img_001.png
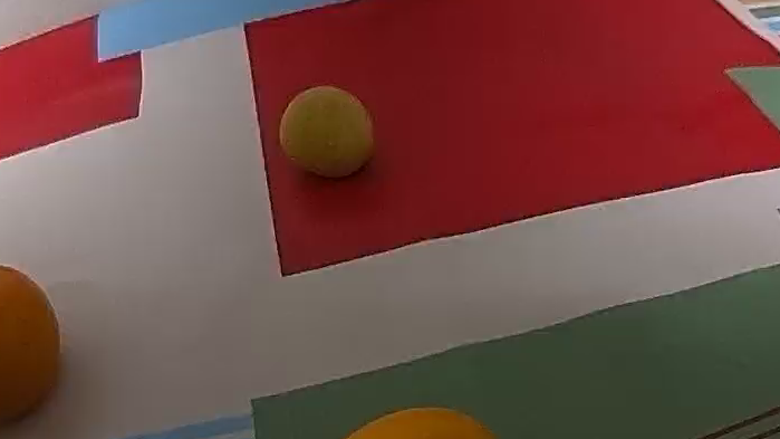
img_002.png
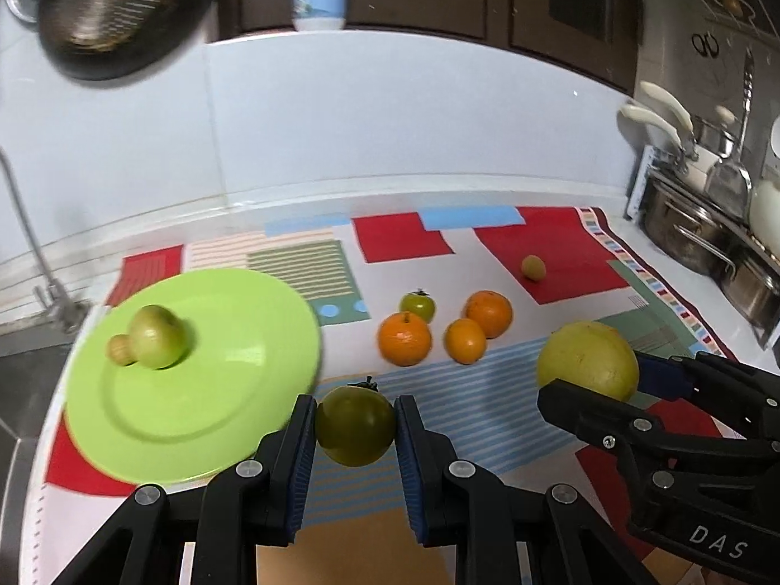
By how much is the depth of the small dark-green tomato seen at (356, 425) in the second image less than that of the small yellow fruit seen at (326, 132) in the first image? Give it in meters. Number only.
0.092
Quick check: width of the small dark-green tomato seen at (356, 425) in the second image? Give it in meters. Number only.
0.029
